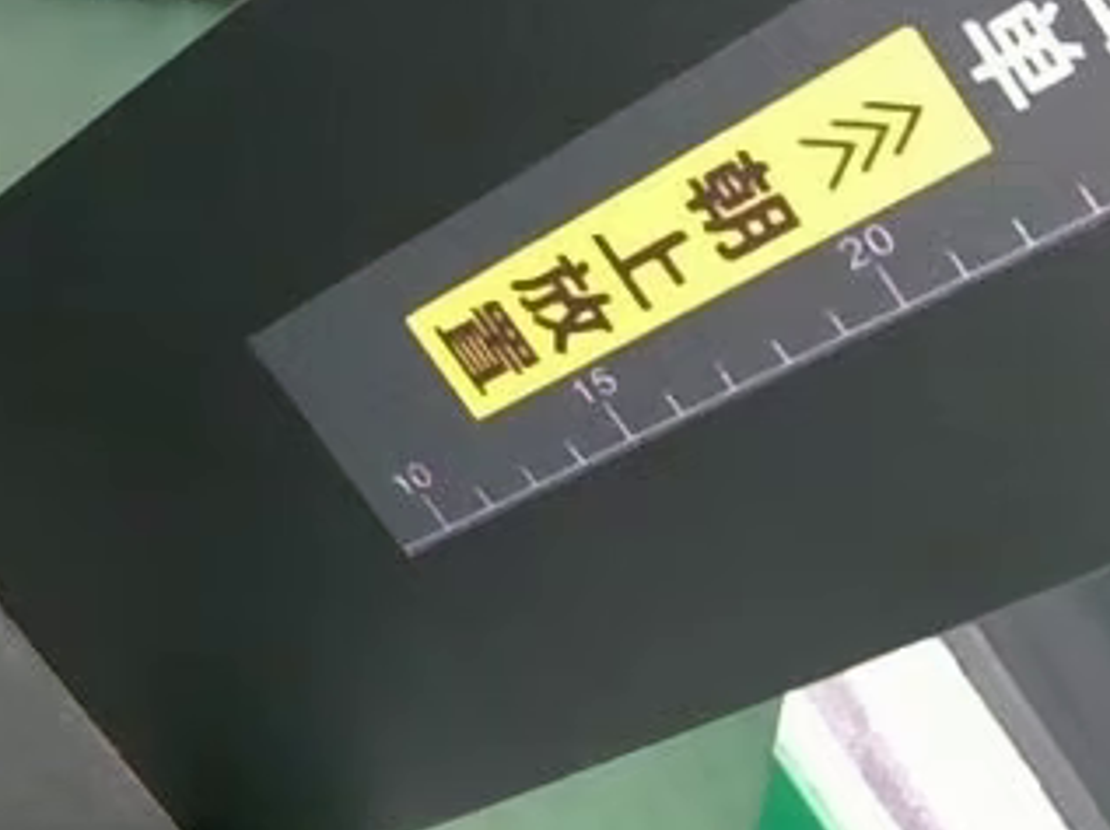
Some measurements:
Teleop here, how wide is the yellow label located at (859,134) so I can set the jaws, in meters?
Approx. 0.019 m
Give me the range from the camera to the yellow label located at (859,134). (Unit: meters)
Approx. 0.190 m
